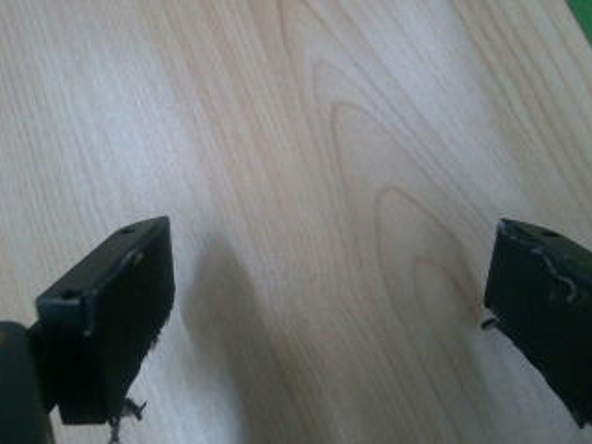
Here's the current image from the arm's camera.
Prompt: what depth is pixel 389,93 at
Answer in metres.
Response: 0.121 m.

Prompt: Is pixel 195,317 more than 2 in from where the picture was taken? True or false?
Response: True.

